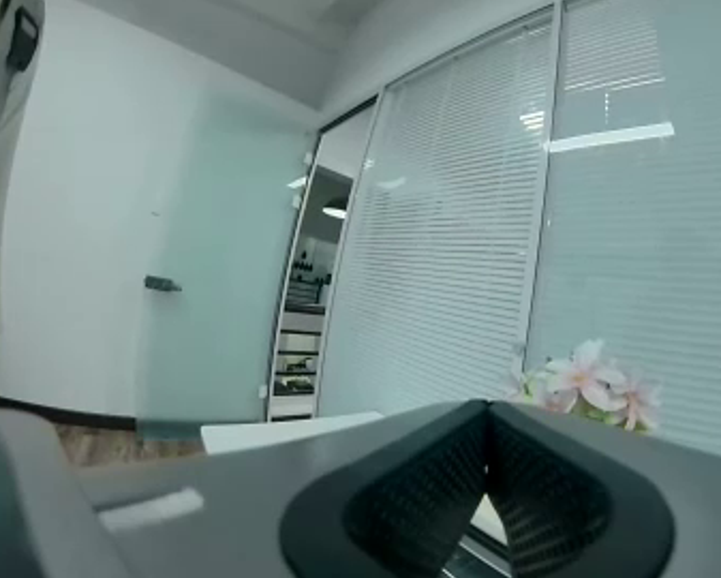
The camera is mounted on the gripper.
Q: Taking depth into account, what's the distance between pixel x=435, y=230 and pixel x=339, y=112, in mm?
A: around 1469 millimeters
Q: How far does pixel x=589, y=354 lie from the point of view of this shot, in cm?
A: around 25.9 centimeters
